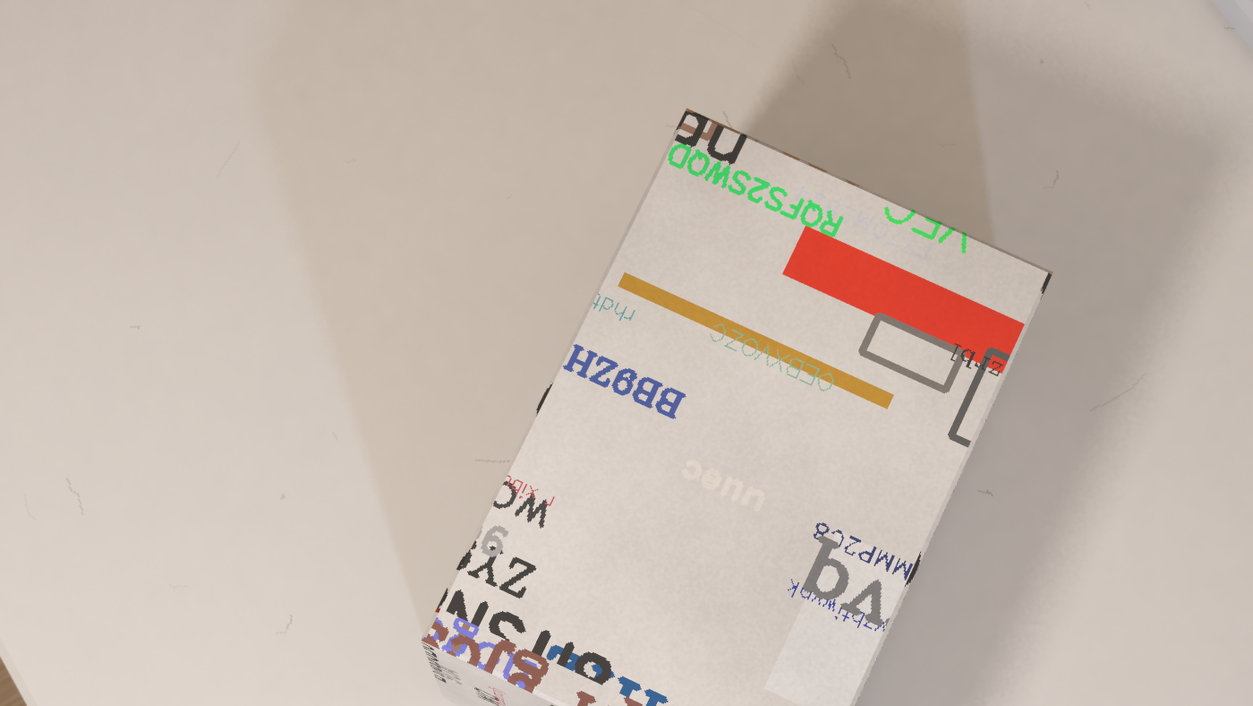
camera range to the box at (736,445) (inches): 22.2
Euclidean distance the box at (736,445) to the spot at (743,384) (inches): 0.5
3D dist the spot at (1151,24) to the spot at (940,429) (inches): 5.4
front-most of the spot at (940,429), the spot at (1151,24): spot at (940,429)
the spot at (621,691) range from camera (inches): 21.7
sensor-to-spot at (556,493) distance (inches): 22.1
